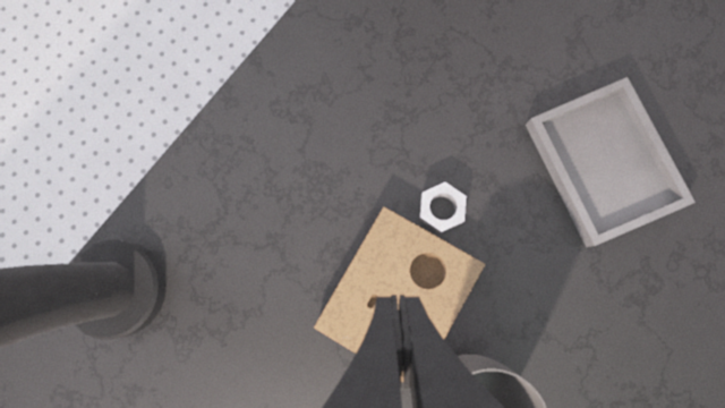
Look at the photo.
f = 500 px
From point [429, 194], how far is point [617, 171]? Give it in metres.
0.17
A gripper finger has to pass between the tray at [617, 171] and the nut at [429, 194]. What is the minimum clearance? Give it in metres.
0.08
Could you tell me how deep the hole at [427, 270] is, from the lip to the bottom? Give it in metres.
0.02
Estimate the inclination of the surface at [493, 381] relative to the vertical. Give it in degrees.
90
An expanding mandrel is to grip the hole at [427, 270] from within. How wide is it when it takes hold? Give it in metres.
0.03
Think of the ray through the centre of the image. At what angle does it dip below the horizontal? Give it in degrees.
81
